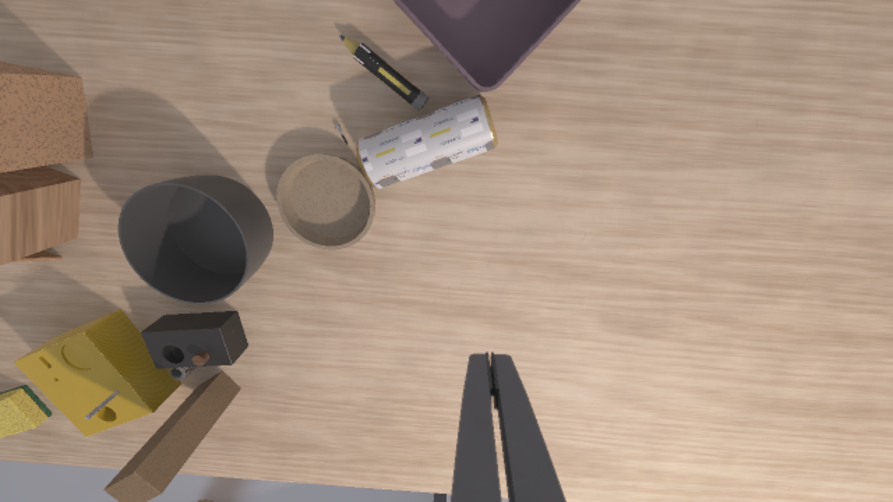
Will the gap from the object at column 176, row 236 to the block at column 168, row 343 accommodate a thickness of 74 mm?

no

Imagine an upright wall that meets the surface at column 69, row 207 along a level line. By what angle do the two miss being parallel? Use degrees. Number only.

0

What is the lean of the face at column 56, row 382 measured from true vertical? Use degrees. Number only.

90

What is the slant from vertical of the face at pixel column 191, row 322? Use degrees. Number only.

1

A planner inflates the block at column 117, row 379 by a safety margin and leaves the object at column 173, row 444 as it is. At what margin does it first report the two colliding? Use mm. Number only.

23

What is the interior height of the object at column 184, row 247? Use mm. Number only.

63

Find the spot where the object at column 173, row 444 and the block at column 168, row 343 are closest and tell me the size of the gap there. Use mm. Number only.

37

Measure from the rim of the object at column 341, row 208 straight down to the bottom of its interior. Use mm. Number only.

19

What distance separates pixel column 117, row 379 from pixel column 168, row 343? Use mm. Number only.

80

